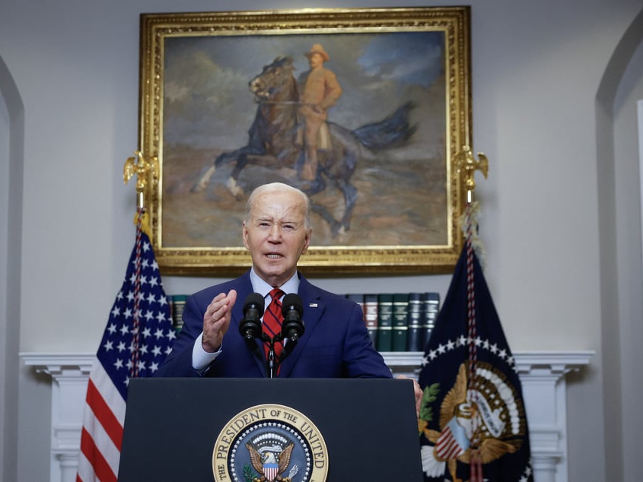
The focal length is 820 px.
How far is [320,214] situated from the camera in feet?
17.7

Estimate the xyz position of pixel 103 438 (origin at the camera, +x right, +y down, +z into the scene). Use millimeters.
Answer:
(-1315, 1193, 4917)

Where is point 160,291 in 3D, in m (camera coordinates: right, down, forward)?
(-1.01, 0.32, 5.10)

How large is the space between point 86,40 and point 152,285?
1.79 m

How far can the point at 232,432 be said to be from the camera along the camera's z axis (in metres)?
1.96

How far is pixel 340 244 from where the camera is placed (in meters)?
5.35

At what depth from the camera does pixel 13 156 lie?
5.55 m

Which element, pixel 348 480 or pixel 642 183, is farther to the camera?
pixel 642 183

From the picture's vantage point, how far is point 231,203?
5411 mm

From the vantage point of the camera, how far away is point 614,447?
5296 mm

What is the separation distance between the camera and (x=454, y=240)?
209 inches

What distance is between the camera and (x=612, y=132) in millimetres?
5547

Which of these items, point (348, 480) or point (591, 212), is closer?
point (348, 480)

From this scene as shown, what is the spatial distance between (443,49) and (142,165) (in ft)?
6.94

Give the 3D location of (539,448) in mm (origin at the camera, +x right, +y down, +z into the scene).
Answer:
(1355, 1291, 5102)

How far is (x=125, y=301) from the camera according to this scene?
5.04 m

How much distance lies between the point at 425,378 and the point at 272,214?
2.41 metres

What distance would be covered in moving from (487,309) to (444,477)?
1043mm

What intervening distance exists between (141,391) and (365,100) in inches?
148

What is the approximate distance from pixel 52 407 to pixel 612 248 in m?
3.80

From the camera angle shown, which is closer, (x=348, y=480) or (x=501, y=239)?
(x=348, y=480)
